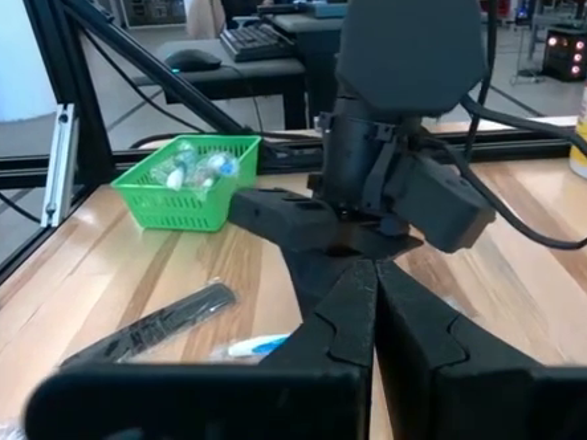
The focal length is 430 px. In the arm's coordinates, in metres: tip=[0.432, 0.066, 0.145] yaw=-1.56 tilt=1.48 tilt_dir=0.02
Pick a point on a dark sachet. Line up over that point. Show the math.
Dark sachet: at (154, 321)
Where the gripper would land: below the image
Error right in the image ≈ -0.159 m
Error up in the image ≈ 0.167 m
Image right, in the arm's axes = (cos(yaw), sin(yaw)) = (cos(-1.56), sin(-1.56)) = (0.011, -1.000)
Image up, in the arm's axes = (-sin(yaw), cos(yaw)) = (1.000, 0.011)
Move = error right * image right + error up * image up = -0.159 * (0.011, -1.000) + 0.167 * (1.000, 0.011) = (0.165, 0.161) m
New position = tip + move = (0.432, 0.066) + (0.165, 0.161) = (0.597, 0.227) m
Length of the move = sqrt(0.165^2 + 0.161^2) = 0.231 m
Lined up already (within 0.02 m)? 0.231 >= 0.02, so no
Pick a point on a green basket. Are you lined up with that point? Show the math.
Green basket: at (186, 180)
Where the gripper would land: below the image
Error right in the image ≈ -0.161 m
Error up in the image ≈ 0.293 m
Image right, in the arm's axes = (cos(yaw), sin(yaw)) = (cos(-1.56), sin(-1.56)) = (0.011, -1.000)
Image up, in the arm's axes = (-sin(yaw), cos(yaw)) = (1.000, 0.011)
Move = error right * image right + error up * image up = -0.161 * (0.011, -1.000) + 0.293 * (1.000, 0.011) = (0.291, 0.164) m
New position = tip + move = (0.432, 0.066) + (0.291, 0.164) = (0.723, 0.230) m
Length of the move = sqrt(0.291^2 + 0.164^2) = 0.334 m
Lined up (within 0.02 m)? 0.334 >= 0.02, so no
